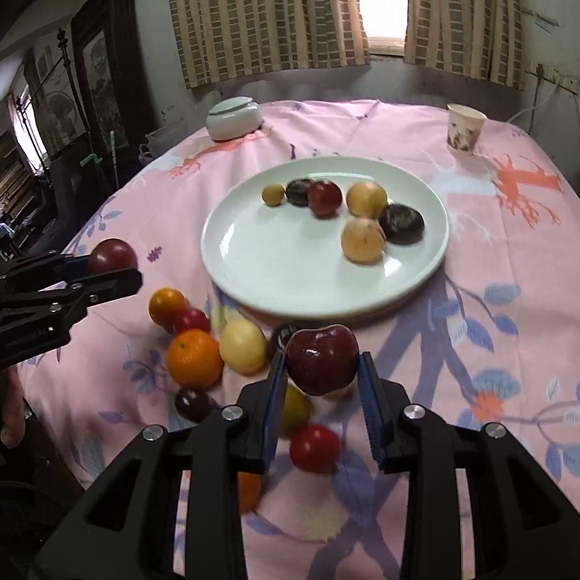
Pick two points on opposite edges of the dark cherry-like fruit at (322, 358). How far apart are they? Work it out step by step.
Physical span ≈ 2.8 cm
Edges: (318, 329), (327, 392)
Span in the image = √((327 − 318)² + (392 − 329)²) = 64 px
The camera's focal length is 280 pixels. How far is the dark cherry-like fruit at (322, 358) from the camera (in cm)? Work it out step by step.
Depth = focal length × physical span / span in the image = 280 × 2.8 / 64 = 12.2 cm
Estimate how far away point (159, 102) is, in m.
1.15
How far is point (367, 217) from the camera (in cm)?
28.7
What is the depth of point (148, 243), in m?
0.33
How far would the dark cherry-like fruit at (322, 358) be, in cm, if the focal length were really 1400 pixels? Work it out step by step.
Depth = focal length × physical span / span in the image = 1400 × 2.8 / 64 = 61.2 cm
